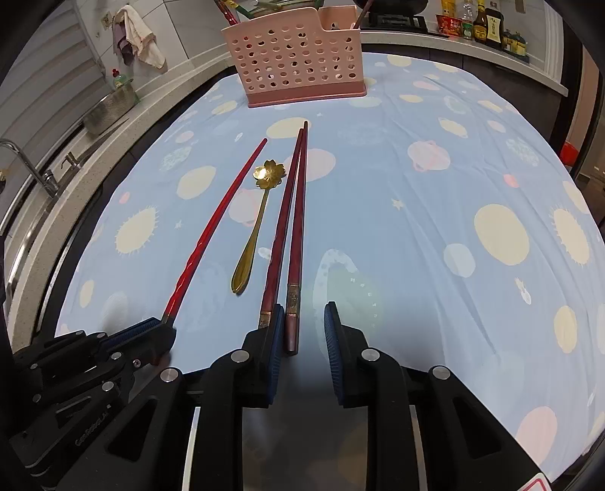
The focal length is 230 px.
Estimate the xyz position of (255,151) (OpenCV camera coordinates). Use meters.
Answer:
(-0.052, -0.109, 0.229)

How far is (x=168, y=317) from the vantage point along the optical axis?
0.142 meters

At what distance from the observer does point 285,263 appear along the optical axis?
0.488 feet

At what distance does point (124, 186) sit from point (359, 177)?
338mm

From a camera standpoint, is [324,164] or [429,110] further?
[429,110]

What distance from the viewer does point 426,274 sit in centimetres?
12.5

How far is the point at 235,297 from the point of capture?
0.143 meters

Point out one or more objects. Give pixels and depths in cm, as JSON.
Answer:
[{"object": "dark red chopsticks", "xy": [293, 242], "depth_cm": 15.5}]

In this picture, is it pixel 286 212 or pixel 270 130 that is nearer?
pixel 286 212

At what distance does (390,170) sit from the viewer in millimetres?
175

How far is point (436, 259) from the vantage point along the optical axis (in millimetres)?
128

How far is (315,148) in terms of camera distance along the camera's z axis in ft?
0.688

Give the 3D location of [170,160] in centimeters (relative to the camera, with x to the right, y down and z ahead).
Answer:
(-18.4, -12.9, 26.8)

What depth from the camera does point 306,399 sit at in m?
0.103

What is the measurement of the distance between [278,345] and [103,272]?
0.229m

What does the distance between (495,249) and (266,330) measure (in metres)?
0.154

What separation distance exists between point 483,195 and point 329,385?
0.180 m

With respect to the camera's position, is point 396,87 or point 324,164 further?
point 396,87
